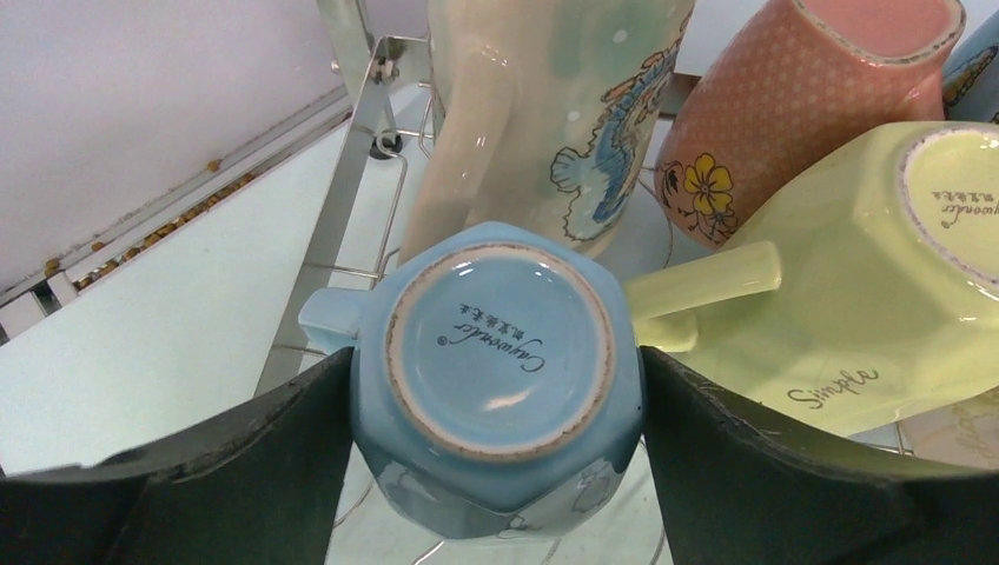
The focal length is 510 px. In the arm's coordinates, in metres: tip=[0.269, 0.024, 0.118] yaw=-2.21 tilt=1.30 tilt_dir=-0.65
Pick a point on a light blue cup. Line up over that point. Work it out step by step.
Light blue cup: pixel (501, 341)
Where the gripper would land: (496, 344)
Gap right in the image: about 0.000 m
Gap up in the image: about -0.012 m
Image right, in the arm's axes = (cos(yaw), sin(yaw)) = (cos(-2.21), sin(-2.21)) = (-0.597, -0.803)
Image up, in the arm's axes = (-sin(yaw), cos(yaw)) = (0.803, -0.597)
Move = gap right * image right + gap up * image up = 0.000 * (-0.597, -0.803) + (-0.012) * (0.803, -0.597) = (-0.010, 0.007) m
Goal = tip + move = (0.269, 0.024) + (-0.010, 0.007) = (0.259, 0.031) m
Distance to move = sqrt((-0.010)^2 + 0.007^2) = 0.012 m
Lined up already (within 0.02 m)? 0.012 < 0.02, so yes
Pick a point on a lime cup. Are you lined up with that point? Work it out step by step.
Lime cup: pixel (872, 259)
Where the gripper would land: (496, 344)
Gap right in the image: about 0.089 m
Gap up in the image: about 0.010 m
Image right, in the arm's axes = (cos(yaw), sin(yaw)) = (cos(-2.21), sin(-2.21)) = (-0.597, -0.803)
Image up, in the arm's axes = (-sin(yaw), cos(yaw)) = (0.803, -0.597)
Move = gap right * image right + gap up * image up = 0.089 * (-0.597, -0.803) + 0.010 * (0.803, -0.597) = (-0.045, -0.077) m
Goal = tip + move = (0.269, 0.024) + (-0.045, -0.077) = (0.224, -0.053) m
Distance to move = sqrt((-0.045)^2 + (-0.077)^2) = 0.089 m
Lined up (within 0.02 m)? 0.089 >= 0.02, so no
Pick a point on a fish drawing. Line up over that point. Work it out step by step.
Fish drawing: pixel (613, 158)
Where the gripper would land: (496, 344)
Gap right in the image: about 0.038 m
Gap up in the image: about 0.062 m
Image right, in the arm's axes = (cos(yaw), sin(yaw)) = (cos(-2.21), sin(-2.21)) = (-0.597, -0.803)
Image up, in the arm's axes = (-sin(yaw), cos(yaw)) = (0.803, -0.597)
Move = gap right * image right + gap up * image up = 0.038 * (-0.597, -0.803) + 0.062 * (0.803, -0.597) = (0.027, -0.068) m
Goal = tip + move = (0.269, 0.024) + (0.027, -0.068) = (0.296, -0.044) m
Distance to move = sqrt(0.027^2 + (-0.068)^2) = 0.073 m
Lined up already (within 0.02 m)? 0.073 >= 0.02, so no
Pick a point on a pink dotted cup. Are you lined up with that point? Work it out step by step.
Pink dotted cup: pixel (801, 106)
Where the gripper would land: (496, 344)
Gap right in the image: about 0.100 m
Gap up in the image: about 0.077 m
Image right, in the arm's axes = (cos(yaw), sin(yaw)) = (cos(-2.21), sin(-2.21)) = (-0.597, -0.803)
Image up, in the arm's axes = (-sin(yaw), cos(yaw)) = (0.803, -0.597)
Move = gap right * image right + gap up * image up = 0.100 * (-0.597, -0.803) + 0.077 * (0.803, -0.597) = (0.002, -0.126) m
Goal = tip + move = (0.269, 0.024) + (0.002, -0.126) = (0.271, -0.102) m
Distance to move = sqrt(0.002^2 + (-0.126)^2) = 0.126 m
Lined up (within 0.02 m)? 0.126 >= 0.02, so no
